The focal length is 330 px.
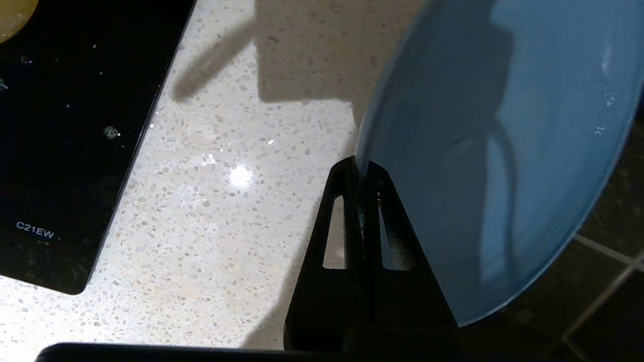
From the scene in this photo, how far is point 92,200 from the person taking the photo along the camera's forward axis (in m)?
0.21

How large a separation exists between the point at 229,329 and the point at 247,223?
0.330 feet

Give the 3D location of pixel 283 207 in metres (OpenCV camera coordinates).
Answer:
(-0.029, 0.017, 0.236)

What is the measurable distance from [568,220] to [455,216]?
0.08 meters

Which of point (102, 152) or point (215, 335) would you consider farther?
point (215, 335)

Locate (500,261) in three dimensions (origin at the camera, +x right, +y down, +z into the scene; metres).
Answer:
(0.106, 0.047, 0.196)

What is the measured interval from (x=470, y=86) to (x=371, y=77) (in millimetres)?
74

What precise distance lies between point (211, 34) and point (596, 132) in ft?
0.75

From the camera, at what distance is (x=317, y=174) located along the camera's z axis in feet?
0.76

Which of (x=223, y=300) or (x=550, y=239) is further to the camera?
(x=223, y=300)

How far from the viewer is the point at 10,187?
200 millimetres

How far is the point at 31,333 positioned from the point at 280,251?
7.76 inches

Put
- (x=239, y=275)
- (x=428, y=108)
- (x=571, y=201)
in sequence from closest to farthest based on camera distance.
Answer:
(x=428, y=108) → (x=571, y=201) → (x=239, y=275)

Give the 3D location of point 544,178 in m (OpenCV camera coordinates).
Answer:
(0.128, -0.003, 0.188)

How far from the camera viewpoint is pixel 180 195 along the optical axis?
0.729ft

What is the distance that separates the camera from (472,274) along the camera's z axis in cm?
19.0

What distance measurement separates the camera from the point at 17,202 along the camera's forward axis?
20.4cm

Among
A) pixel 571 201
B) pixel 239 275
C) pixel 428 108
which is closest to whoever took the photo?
pixel 428 108

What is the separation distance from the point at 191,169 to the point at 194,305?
11.5 cm

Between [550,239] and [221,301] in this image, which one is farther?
[221,301]

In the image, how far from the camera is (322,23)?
194 millimetres

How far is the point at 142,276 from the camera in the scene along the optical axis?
241 mm

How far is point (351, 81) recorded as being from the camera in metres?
0.21
